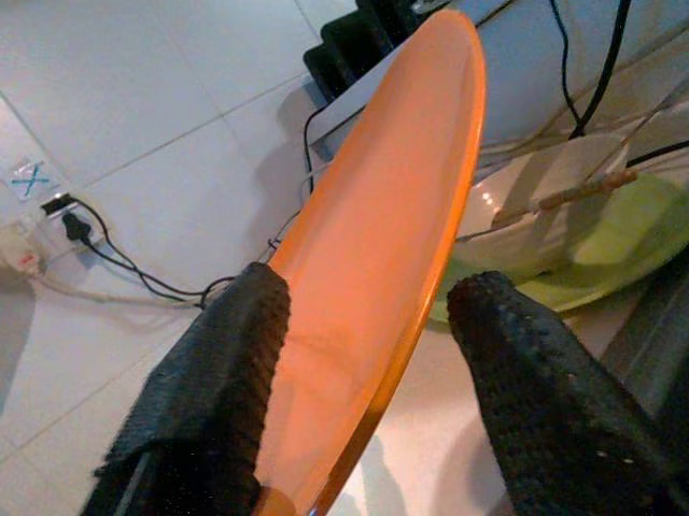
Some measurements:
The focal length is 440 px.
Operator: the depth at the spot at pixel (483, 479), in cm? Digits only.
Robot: 20.5
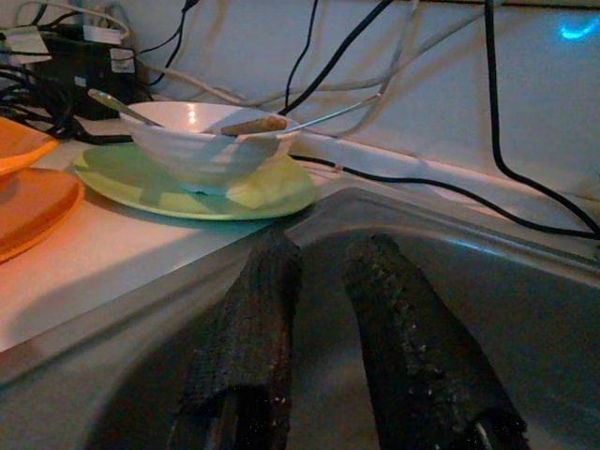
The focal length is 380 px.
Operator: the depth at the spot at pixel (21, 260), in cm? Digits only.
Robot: 21.9
